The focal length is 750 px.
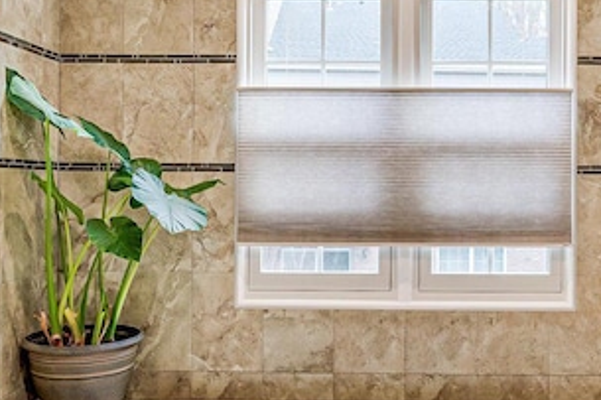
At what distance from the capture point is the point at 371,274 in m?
2.78

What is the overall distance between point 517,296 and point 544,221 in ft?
1.03

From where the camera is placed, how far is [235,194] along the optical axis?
107 inches

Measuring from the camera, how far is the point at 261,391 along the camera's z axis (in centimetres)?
275

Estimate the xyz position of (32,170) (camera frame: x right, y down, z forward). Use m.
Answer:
(-0.89, -0.10, 2.68)

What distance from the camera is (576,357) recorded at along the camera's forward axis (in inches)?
101

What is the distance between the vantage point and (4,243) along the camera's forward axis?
2.53 meters

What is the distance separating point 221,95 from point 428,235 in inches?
35.2

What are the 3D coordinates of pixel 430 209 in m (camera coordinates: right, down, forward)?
(0.46, 0.03, 2.60)

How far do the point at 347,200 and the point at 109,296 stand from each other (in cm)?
93

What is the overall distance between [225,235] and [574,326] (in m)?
1.29

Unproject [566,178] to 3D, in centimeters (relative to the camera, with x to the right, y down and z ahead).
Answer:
(94, -8, 253)

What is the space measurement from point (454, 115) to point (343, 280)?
740 mm

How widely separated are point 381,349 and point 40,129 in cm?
141

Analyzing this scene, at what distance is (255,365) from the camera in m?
2.75

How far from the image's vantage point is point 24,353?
8.71 ft

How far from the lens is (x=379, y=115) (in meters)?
2.62

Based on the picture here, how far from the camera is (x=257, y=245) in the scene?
2.70m
